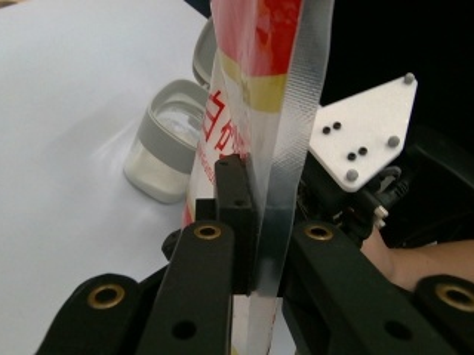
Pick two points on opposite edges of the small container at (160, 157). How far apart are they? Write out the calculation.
True size ≈ 12.0 cm
Opposite edges: (149, 194), (187, 80)
Size in pixels = √((187 - 149)² + (194 - 80)²) = 120 px
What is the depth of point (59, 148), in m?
0.329
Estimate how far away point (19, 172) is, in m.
0.300
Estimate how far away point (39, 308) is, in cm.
25.3
